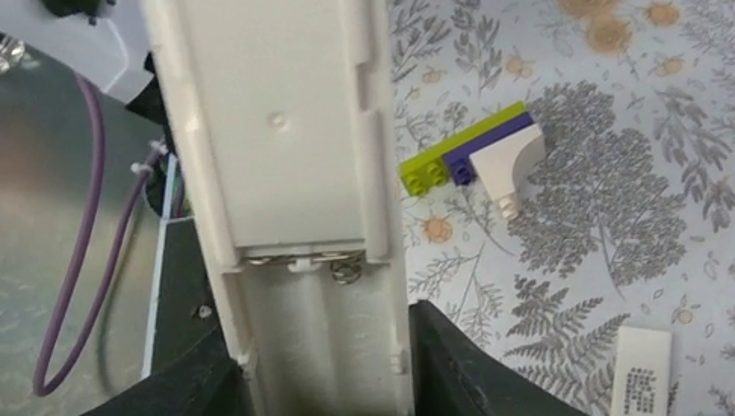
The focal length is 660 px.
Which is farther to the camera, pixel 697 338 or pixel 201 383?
pixel 697 338

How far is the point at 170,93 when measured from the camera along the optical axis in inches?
3.51

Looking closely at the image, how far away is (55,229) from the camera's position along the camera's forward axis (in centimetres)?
56.9

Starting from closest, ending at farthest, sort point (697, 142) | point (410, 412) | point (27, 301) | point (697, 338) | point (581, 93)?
point (410, 412)
point (697, 338)
point (697, 142)
point (581, 93)
point (27, 301)

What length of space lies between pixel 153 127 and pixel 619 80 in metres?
0.39

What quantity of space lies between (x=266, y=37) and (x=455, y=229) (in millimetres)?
377

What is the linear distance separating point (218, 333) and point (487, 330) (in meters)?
0.32

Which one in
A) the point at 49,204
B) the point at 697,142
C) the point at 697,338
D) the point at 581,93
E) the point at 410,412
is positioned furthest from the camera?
the point at 49,204

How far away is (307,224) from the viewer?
0.320 ft

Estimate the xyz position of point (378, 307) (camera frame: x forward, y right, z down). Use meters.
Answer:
(0.106, 0.002, 0.016)

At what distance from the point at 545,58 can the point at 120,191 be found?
0.37 metres

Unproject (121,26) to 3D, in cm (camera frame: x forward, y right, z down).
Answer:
(37.4, -14.2, -10.4)

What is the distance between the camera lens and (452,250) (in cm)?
44.7

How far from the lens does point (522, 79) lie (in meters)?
0.49

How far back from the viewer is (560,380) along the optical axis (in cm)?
39.1

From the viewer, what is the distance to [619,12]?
48.6 centimetres

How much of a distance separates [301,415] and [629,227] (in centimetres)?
35.0

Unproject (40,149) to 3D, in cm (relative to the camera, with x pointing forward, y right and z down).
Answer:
(62.1, -31.7, -5.7)

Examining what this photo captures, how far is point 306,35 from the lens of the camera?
8.5 centimetres

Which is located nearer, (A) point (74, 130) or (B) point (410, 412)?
(B) point (410, 412)

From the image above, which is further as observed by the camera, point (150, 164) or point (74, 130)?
point (74, 130)

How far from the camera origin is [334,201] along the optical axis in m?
0.10

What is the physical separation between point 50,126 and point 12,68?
0.12 meters
